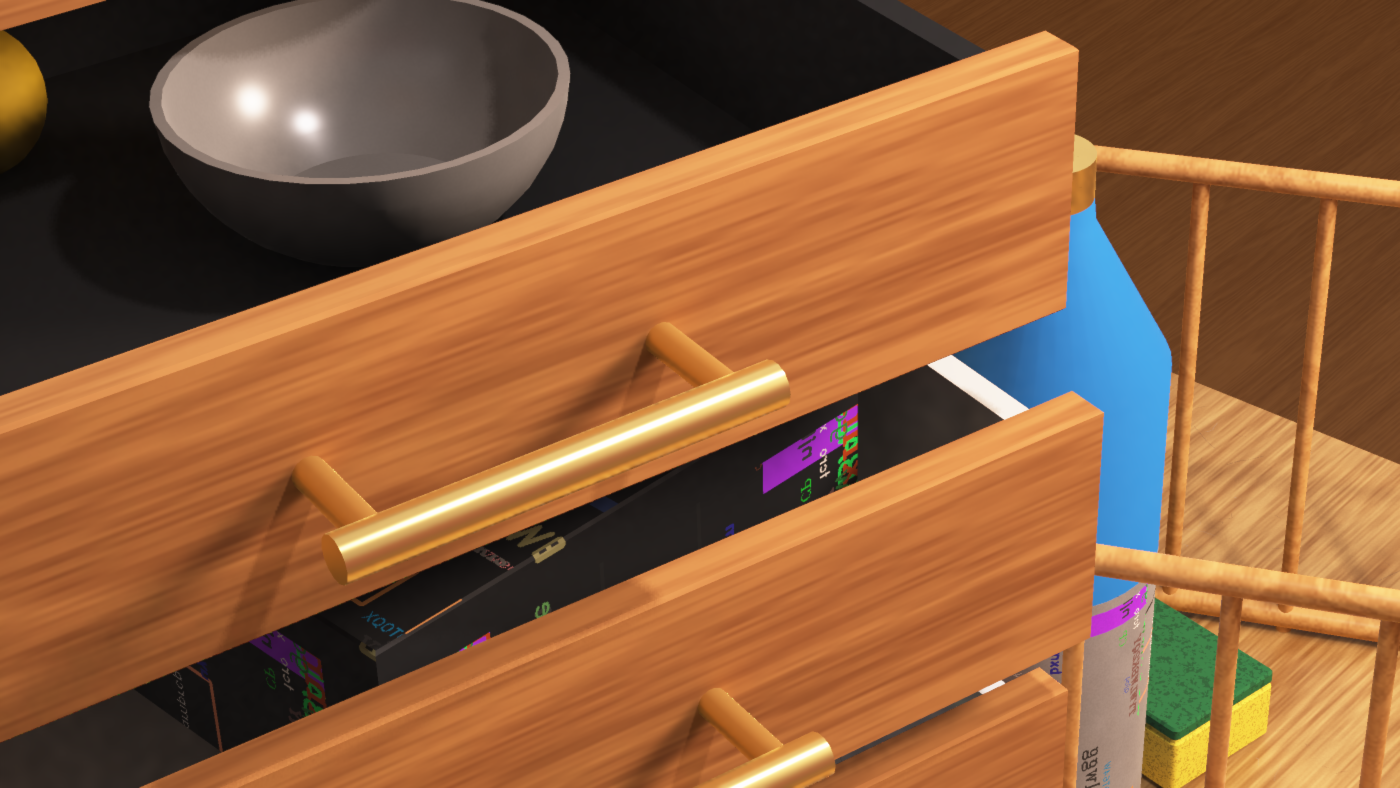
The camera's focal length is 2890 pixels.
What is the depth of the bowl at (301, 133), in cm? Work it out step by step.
True size ≈ 9.9 cm
Endpoints: (158, 133), (558, 133)
Size in pixels = 558 − 158 = 400 px
Distance from the camera = focal length × true size ÷ size in pixels = 2890 × 9.9 ÷ 400 = 71.5 cm
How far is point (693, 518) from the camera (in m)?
0.710
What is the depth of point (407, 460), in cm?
61.2
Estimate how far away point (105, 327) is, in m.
0.714
